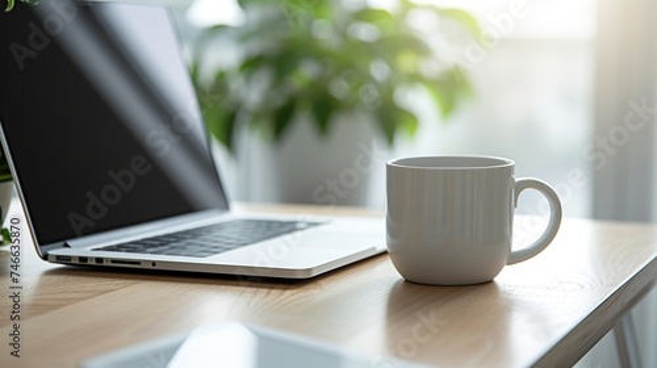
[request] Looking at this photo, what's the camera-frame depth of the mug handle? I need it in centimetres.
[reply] 98.5
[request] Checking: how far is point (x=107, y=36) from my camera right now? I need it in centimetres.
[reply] 114.8
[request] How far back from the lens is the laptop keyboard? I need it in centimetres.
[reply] 107.0
